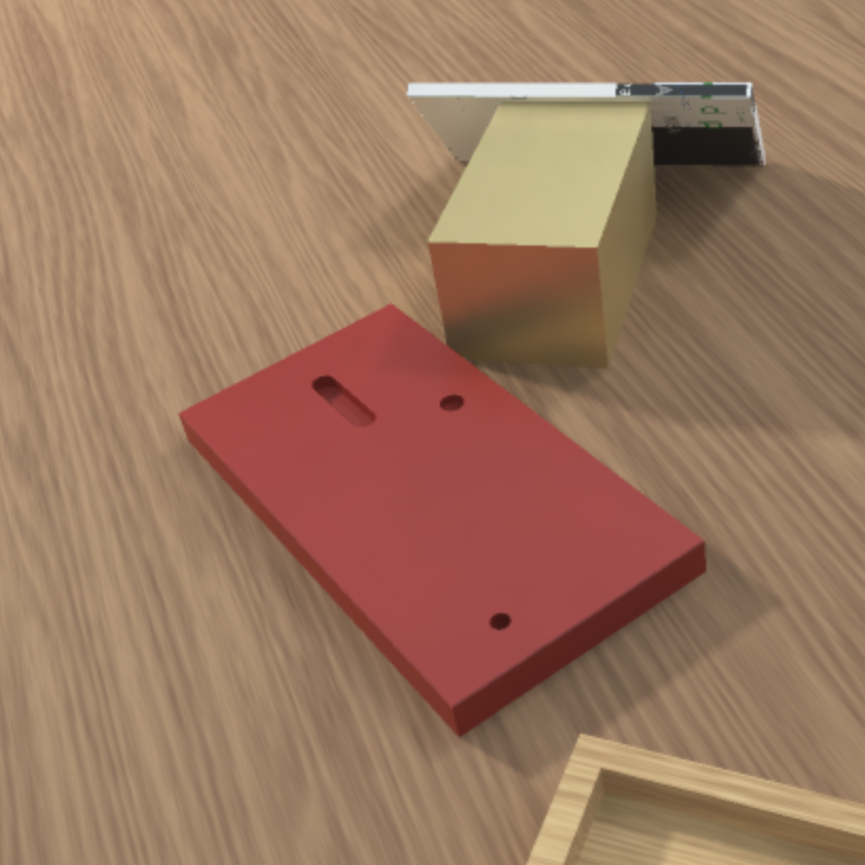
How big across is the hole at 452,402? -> 1 cm
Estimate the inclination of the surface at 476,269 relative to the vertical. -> 0°
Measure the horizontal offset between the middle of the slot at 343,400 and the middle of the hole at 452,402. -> 4 cm
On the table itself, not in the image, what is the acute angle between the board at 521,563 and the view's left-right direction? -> 56°
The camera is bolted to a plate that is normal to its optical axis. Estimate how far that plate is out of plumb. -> 40°
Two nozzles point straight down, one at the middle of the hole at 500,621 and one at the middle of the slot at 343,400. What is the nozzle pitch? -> 13 cm
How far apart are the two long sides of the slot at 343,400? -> 1 cm
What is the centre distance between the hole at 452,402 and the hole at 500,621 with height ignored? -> 11 cm
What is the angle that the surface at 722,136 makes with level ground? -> 52°
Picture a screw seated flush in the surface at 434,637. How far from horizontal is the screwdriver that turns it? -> 90°
